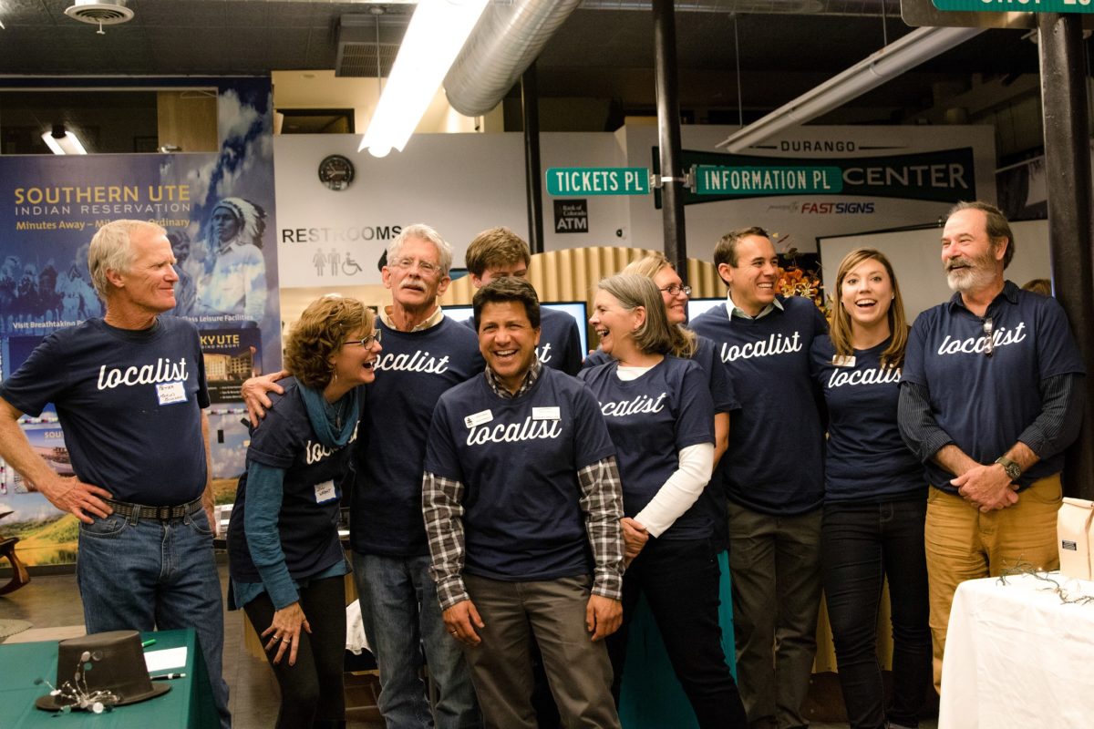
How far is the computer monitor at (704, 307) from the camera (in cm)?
626.6
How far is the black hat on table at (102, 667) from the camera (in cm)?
202.3
